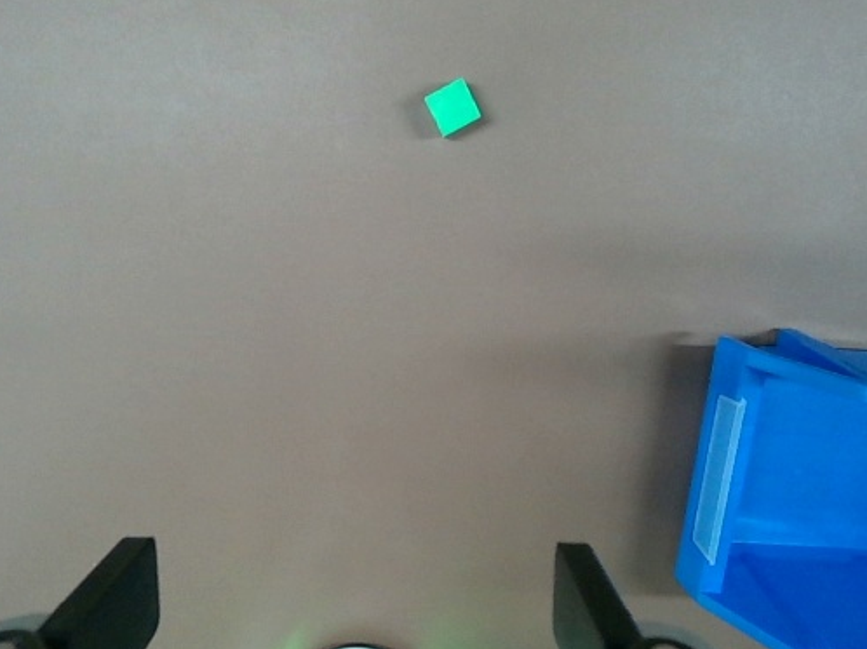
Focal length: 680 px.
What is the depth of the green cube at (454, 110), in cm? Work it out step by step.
Physical size ≈ 3.7 cm
Endpoints: (442, 86), (463, 128)
Size in pixels = √((463 - 442)² + (128 - 86)²) = 47 px
Depth = focal length · physical size / size in pixels = 680 · 3.7 / 47 = 53.5 cm
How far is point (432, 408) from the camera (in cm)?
62.7
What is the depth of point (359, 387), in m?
0.626
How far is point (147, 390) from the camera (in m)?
0.641
